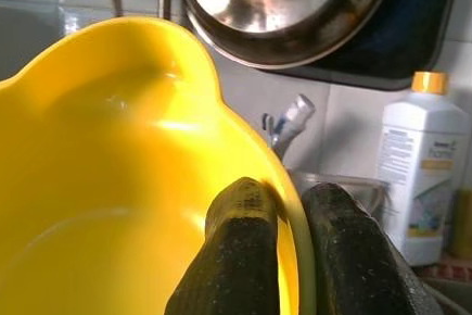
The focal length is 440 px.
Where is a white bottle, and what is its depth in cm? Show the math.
Location: (424, 127)
Edges: (379, 157), (452, 174)
Span in the image = √((452 - 379)² + (174 - 157)²) = 75 px
Real span ≈ 8.2 cm
Distance = focal length × real span / span in the image = 440 × 8.2 / 75 = 48.1 cm
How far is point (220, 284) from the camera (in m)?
0.063
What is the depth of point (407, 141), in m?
0.488
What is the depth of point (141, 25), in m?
0.124
